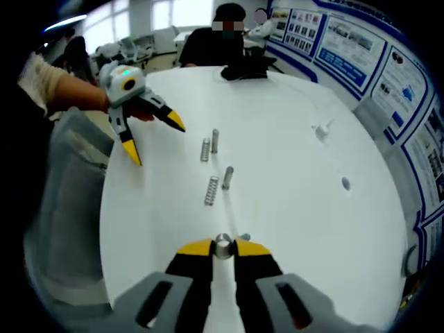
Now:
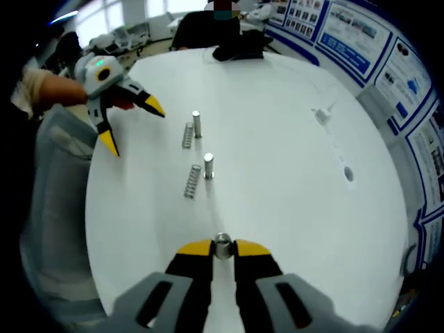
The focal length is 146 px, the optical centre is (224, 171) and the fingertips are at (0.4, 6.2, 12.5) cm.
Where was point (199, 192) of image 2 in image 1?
[218, 200]
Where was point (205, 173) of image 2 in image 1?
[223, 184]
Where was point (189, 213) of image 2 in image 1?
[208, 219]
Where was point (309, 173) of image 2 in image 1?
[310, 184]
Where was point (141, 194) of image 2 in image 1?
[161, 201]
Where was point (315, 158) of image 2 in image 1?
[316, 170]
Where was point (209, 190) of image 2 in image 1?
[227, 199]
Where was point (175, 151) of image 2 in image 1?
[193, 164]
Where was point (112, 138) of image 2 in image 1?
[135, 148]
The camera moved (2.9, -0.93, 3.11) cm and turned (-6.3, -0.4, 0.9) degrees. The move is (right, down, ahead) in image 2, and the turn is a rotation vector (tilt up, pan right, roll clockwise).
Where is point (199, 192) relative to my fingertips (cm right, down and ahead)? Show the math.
Same point in image 1: (218, 200)
Lens distortion: small
Corrected for the turn = (218, 200) rotated by (6.3, 0.4, -0.9) degrees = (219, 184)
Shift in x = 219 - 199 = 20 px
Pixels from centre = 219 - 224 = -5 px
Depth = (focal length * move right - pixels from centre * move ahead) / shift = (146 * 2.9 - (-5) * 3.11) / 20 = (423.4 - (-15.55)) / 20 = 438.95 / 20 = 21.9 cm
Right of the camera = (x - centre x) * depth / focal length = (199 - 224) * 21.9 / 146 = -3.8 cm
Down from the camera = (y - centre y) * depth / focal length = (192 - 171) * 21.9 / 146 = 3.1 cm
From the fingertips = (right, down, depth) - fingertips = (-3.8, 3.1, 21.9) - (0.4, 6.2, 12.5) = (-4.2, -3.1, 9.4) cm
Between the fingers? no
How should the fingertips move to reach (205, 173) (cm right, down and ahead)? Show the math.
Same point in image 1: (223, 184)
Lens distortion: small
Corrected for the turn = (223, 184) rotated by (6.3, 0.4, -0.9) degrees = (224, 168)
Shift in x = 224 - 205 = 19 px
Pixels from centre = 224 - 224 = 0 px
Depth = (focal length * move right - pixels from centre * move ahead) / shift = (146 * 2.9 - 0 * 3.11) / 19 = (423.4 - 0) / 19 = 423.4 / 19 = 22.3 cm
Right of the camera = (x - centre x) * depth / focal length = (205 - 224) * 22.3 / 146 = -2.9 cm
Down from the camera = (y - centre y) * depth / focal length = (173 - 171) * 22.3 / 146 = 0.3 cm
From the fingertips = (right, down, depth) - fingertips = (-2.9, 0.3, 22.3) - (0.4, 6.2, 12.5) = (-3.3, -5.9, 9.8) cm
Between the fingers? no
